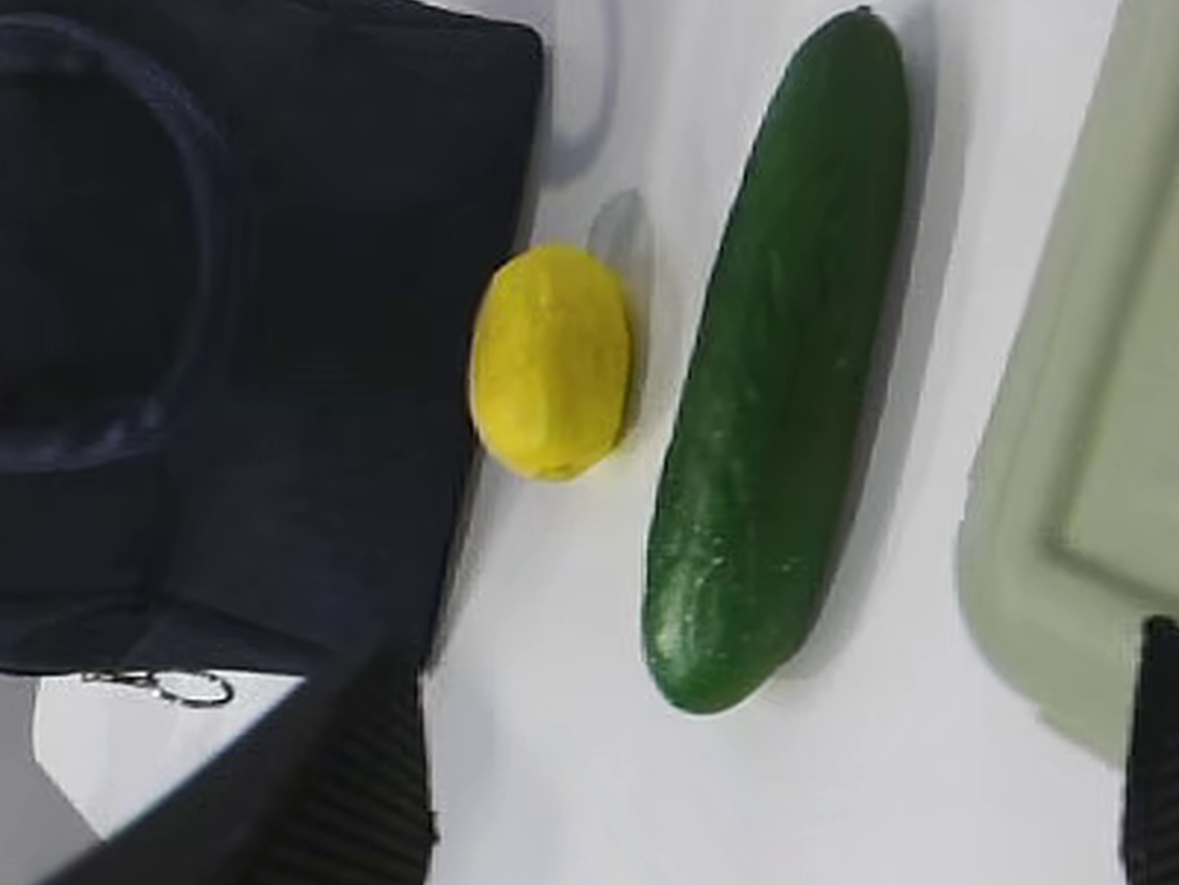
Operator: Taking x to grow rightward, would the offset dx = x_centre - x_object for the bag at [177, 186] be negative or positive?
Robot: Positive.
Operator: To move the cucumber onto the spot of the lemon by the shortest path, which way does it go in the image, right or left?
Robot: Left.
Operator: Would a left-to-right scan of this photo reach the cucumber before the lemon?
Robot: No.
